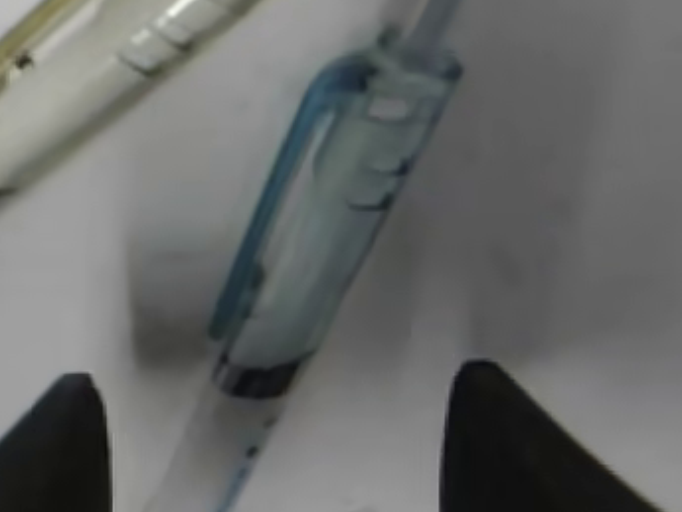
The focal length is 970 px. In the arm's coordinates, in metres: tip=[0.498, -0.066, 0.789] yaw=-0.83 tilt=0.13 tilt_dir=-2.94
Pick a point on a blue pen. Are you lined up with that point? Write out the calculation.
Blue pen: at (305, 277)
Where the gripper would land: (282, 397)
Offset right in the image ≈ 0.003 m
Offset up in the image ≈ 0.016 m
Image right, in the arm's axes = (cos(yaw), sin(yaw)) = (cos(-0.83), sin(-0.83)) = (0.675, -0.738)
Image up, in the arm's axes = (-sin(yaw), cos(yaw)) = (0.738, 0.675)
Move = offset right × image right + offset up × image up = 0.003 × (0.675, -0.738) + 0.016 × (0.738, 0.675) = (0.014, 0.009) m
Target = tip + move = (0.498, -0.066) + (0.014, 0.009) = (0.512, -0.057) m
Distance to move = √(0.014² + 0.009²) = 0.017 m
Lined up (within 0.02 m)? 0.017 < 0.02, so yes
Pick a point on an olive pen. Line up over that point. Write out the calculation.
Olive pen: at (30, 97)
Where the gripper would land: (282, 397)
Offset right in the image ≈ -0.029 m
Offset up in the image ≈ 0.040 m
Image right, in the arm's axes = (cos(yaw), sin(yaw)) = (cos(-0.83), sin(-0.83)) = (0.675, -0.738)
Image up, in the arm's axes = (-sin(yaw), cos(yaw)) = (0.738, 0.675)
Move = offset right × image right + offset up × image up = -0.029 × (0.675, -0.738) + 0.040 × (0.738, 0.675) = (0.010, 0.048) m
Target = tip + move = (0.498, -0.066) + (0.010, 0.048) = (0.508, -0.018) m
Distance to move = √(0.010² + 0.048²) = 0.049 m
Lined up before the move (within 0.02 m)? 0.049 ≥ 0.02, so no
